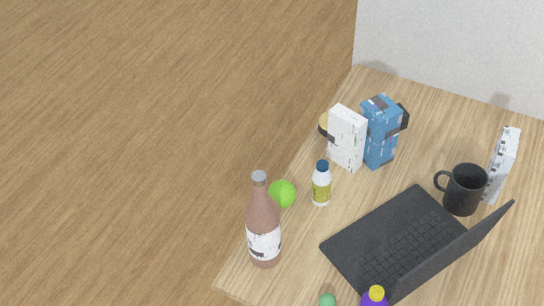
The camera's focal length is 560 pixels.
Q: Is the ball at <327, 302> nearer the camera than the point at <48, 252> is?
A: yes
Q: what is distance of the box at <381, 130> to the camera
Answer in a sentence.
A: The camera is 136 cm from the box at <381, 130>.
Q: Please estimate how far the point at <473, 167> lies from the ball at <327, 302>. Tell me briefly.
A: roughly 50 cm
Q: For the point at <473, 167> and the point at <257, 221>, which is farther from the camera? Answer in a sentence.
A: I think the point at <473, 167>.
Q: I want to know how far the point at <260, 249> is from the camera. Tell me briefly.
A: Estimated at 123 cm.
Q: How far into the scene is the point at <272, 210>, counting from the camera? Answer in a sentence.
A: Its depth is about 115 cm.
